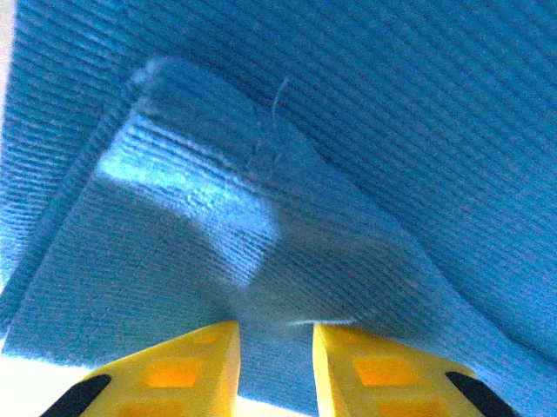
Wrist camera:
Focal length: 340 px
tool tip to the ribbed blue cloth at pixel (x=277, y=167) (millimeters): 54
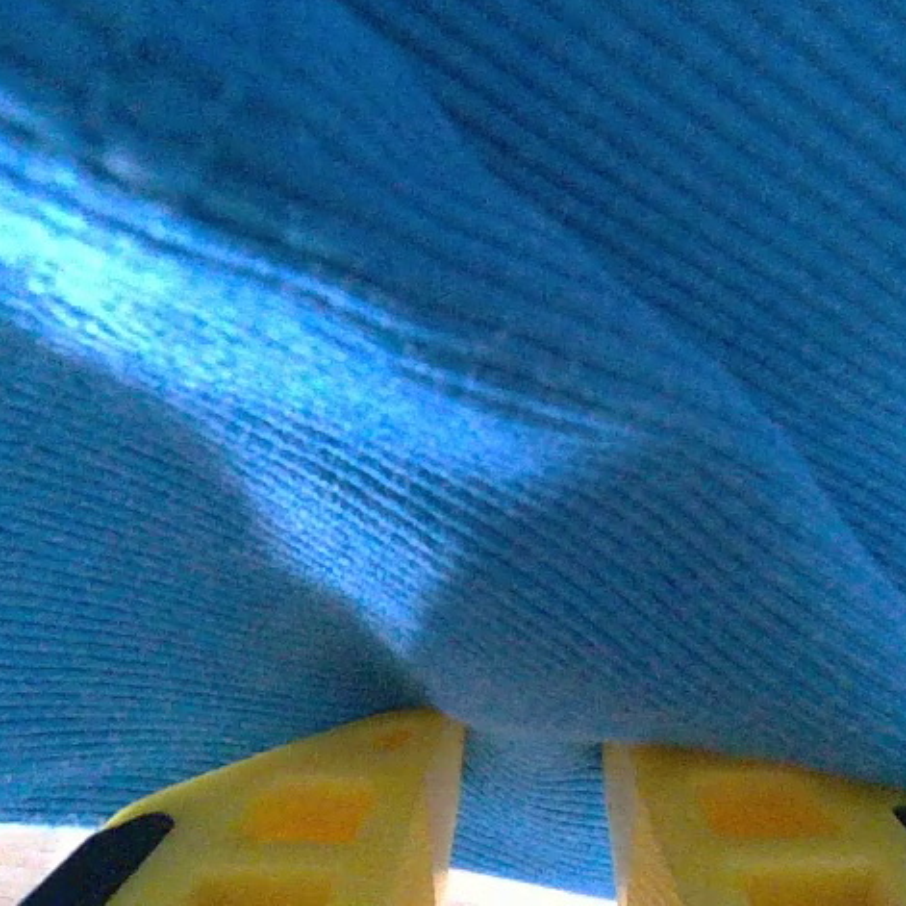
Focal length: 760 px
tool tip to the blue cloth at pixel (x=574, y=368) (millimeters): 58
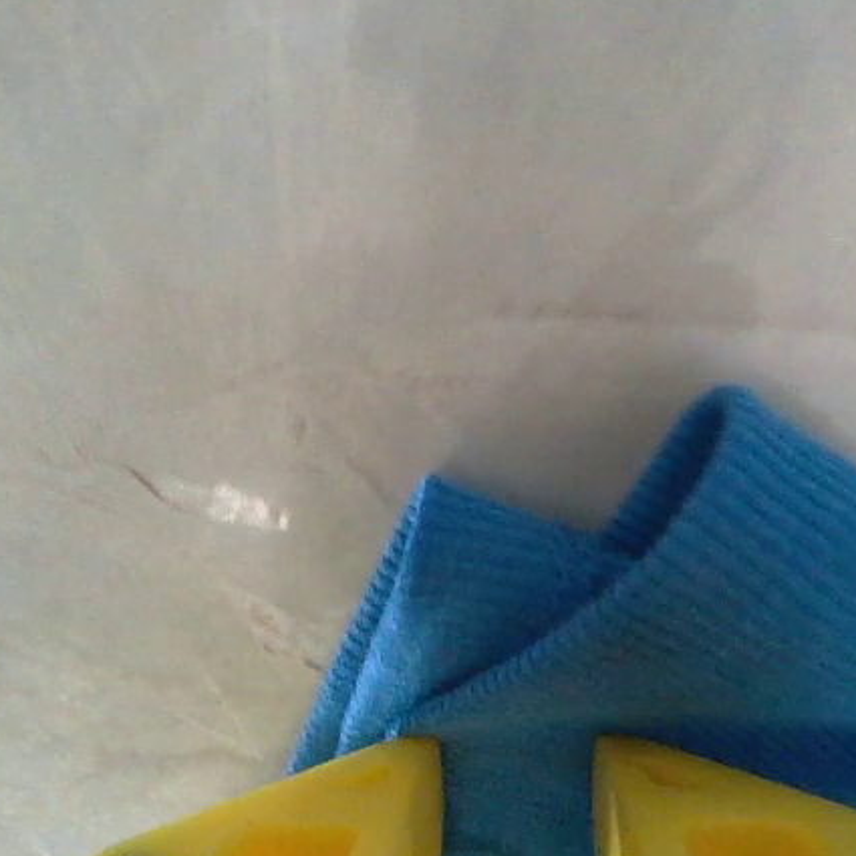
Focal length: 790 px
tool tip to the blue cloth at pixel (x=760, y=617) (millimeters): 35
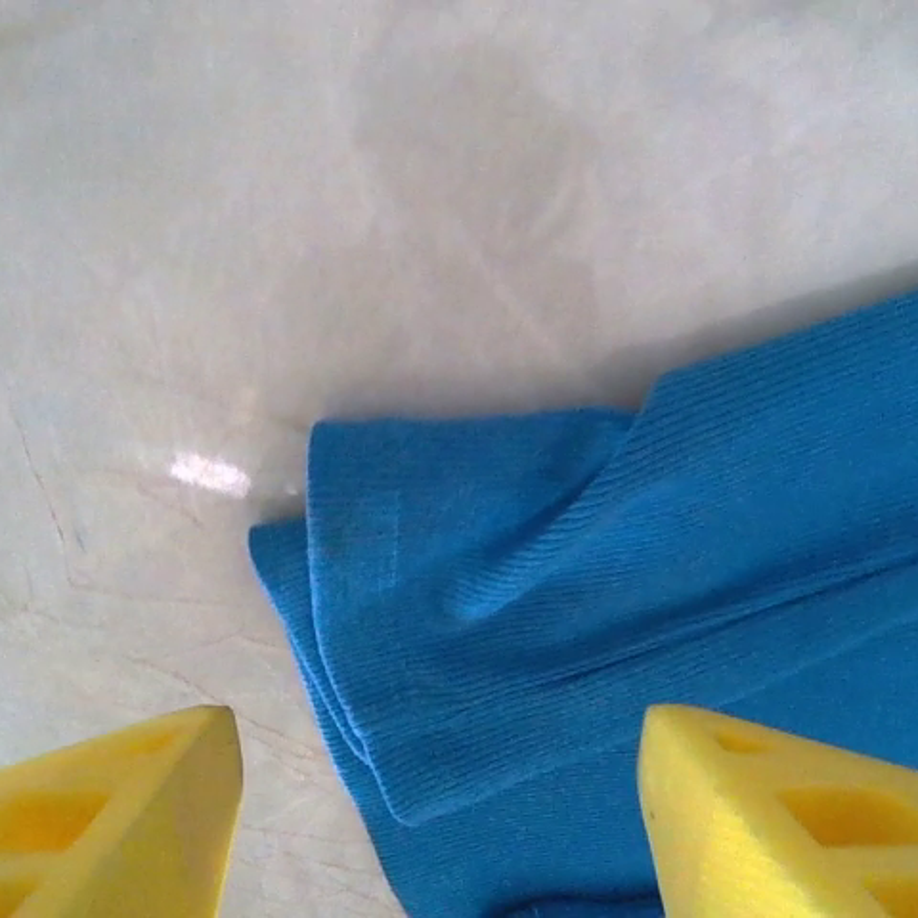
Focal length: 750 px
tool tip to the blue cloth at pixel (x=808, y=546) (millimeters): 100
